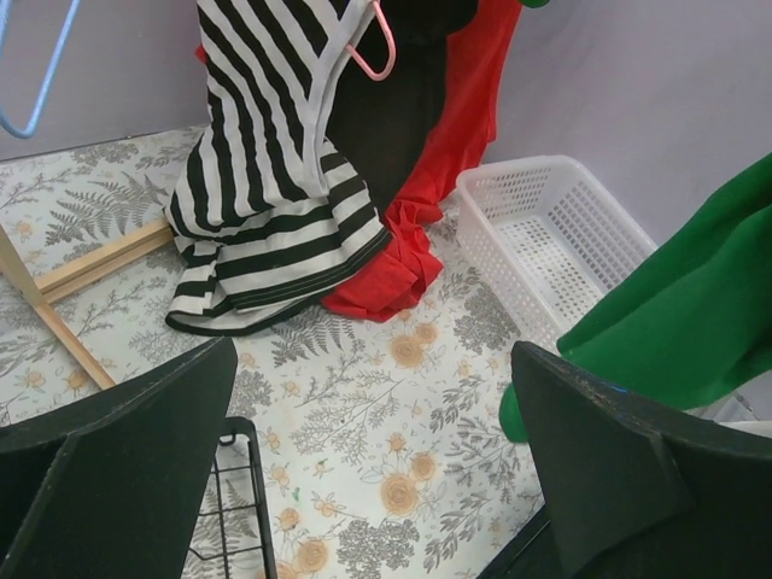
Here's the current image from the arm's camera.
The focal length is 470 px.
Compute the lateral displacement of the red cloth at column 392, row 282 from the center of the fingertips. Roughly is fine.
0.02m to the right

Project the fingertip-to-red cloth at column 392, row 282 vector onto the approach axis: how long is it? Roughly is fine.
approx. 0.30m

